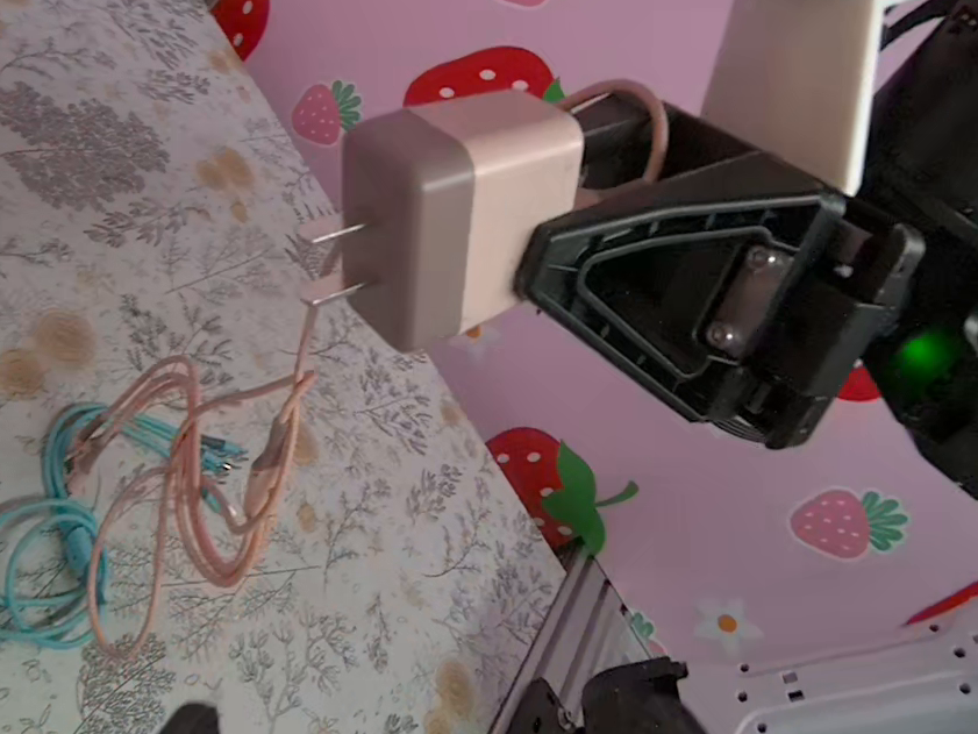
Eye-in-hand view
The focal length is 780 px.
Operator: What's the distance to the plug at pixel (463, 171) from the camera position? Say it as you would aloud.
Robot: six inches
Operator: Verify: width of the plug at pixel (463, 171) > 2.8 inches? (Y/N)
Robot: N
